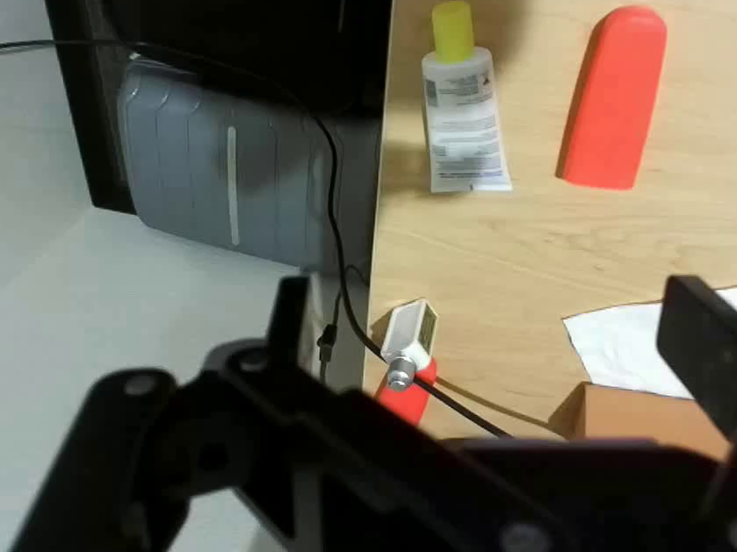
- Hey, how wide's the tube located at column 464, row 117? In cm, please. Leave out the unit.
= 4.2
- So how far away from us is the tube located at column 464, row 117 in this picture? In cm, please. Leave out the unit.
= 38.5
